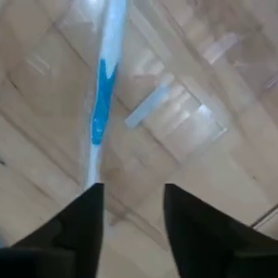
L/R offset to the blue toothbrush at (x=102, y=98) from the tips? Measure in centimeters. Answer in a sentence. The TCP must translate sideways to align with the blue toothbrush at (x=102, y=98), by 1.5cm to the left.
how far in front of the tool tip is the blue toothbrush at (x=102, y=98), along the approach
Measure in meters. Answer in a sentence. The along-axis distance from the fingertips to the blue toothbrush at (x=102, y=98) works out to 0.098m.
